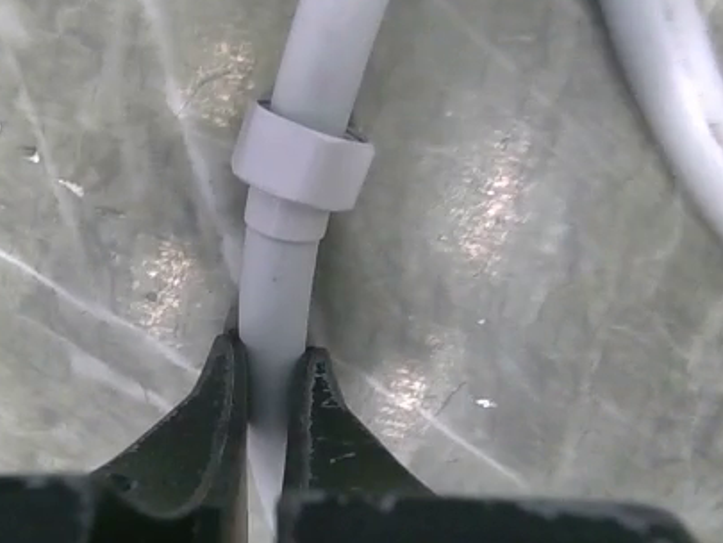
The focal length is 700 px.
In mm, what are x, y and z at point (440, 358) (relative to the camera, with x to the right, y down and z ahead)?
(17, 19, 154)

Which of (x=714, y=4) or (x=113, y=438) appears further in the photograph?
(x=113, y=438)

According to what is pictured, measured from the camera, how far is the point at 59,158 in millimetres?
136

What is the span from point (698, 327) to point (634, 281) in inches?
0.74

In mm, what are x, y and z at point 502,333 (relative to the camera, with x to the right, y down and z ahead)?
(30, 13, 153)

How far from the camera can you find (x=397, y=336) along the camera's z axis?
0.499ft

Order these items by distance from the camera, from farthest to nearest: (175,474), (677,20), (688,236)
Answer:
1. (688,236)
2. (677,20)
3. (175,474)

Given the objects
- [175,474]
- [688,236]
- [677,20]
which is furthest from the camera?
[688,236]

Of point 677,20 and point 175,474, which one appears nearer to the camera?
point 175,474

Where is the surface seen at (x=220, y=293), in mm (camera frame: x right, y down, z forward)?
(-30, 5, 147)

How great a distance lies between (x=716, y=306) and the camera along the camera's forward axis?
0.153 metres

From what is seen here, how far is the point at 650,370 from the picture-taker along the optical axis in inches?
6.21

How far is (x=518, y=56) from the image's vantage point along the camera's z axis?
5.26 inches

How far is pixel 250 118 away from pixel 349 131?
19 mm

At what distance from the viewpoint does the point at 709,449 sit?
165mm

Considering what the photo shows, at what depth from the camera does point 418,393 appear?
15.7cm

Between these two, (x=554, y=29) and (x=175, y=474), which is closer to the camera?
(x=175, y=474)

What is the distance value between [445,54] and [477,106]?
0.038 feet

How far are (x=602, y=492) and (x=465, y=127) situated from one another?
0.306 feet

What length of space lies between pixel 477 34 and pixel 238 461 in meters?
0.090

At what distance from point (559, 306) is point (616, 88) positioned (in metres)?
0.045

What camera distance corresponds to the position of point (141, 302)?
0.482 feet

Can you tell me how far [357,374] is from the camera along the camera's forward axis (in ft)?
0.508
